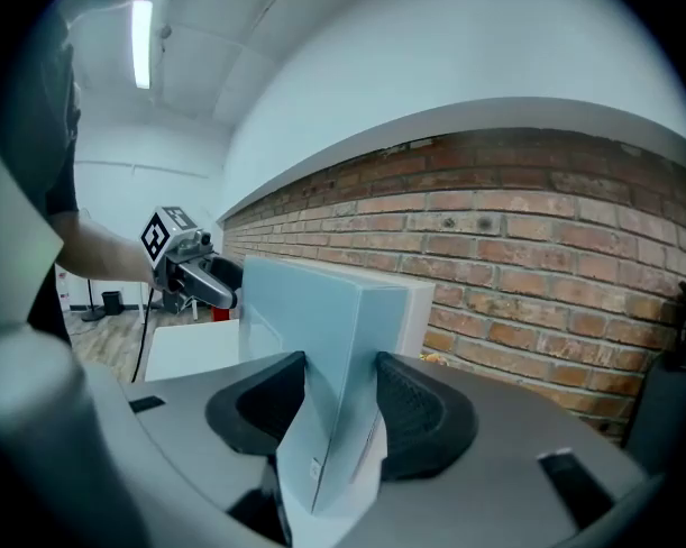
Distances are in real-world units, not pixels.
how far is it the spot at pixel [439, 328] to the spot at pixel [346, 391]
No need to be exact. 393 millimeters.
Give me the range from the camera to the spot at pixel [197, 177]. No need to be exact. 1935 millimeters.
Estimate the camera's range to the spot at pixel [417, 202]. No need to be exact. 426 millimeters.
Relative to the camera, is the spot at pixel [305, 297] farther off than the spot at pixel [439, 328]? No.
what's the real distance the spot at pixel [322, 188] to the spot at pixel [197, 177]
No need to be exact. 2755 millimeters.
